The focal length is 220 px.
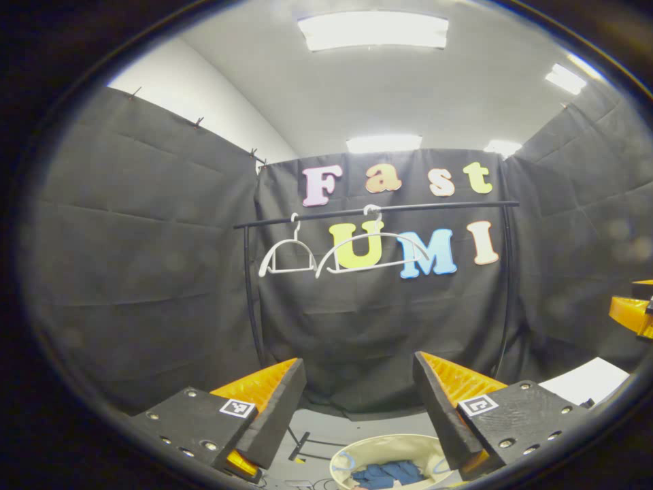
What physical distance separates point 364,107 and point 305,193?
173.7 centimetres

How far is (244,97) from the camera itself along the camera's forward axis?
193.2 centimetres

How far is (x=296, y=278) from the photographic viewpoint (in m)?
1.31

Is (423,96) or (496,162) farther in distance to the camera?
(423,96)

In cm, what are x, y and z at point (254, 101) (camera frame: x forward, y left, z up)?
(213.2, 101.2, 207.8)

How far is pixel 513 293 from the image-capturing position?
91.6 cm

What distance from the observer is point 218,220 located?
47.65 inches

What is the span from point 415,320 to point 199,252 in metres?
1.27

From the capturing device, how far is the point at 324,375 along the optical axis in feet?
3.79

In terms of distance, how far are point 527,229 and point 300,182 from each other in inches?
63.66

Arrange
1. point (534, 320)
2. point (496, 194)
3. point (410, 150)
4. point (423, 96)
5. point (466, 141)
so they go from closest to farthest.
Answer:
1. point (534, 320)
2. point (496, 194)
3. point (410, 150)
4. point (423, 96)
5. point (466, 141)

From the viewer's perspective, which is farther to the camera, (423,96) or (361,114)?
(361,114)

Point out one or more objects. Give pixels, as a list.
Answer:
- black rail (377, 207)
- cream laundry hamper (358, 452)
- white board (592, 380)

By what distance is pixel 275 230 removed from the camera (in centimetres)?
144.5

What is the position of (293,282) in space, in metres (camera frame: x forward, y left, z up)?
(1.308, 0.206, -0.256)

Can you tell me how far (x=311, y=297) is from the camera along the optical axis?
1.26 meters

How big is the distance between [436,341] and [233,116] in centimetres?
283.4

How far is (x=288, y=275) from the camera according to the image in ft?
4.35
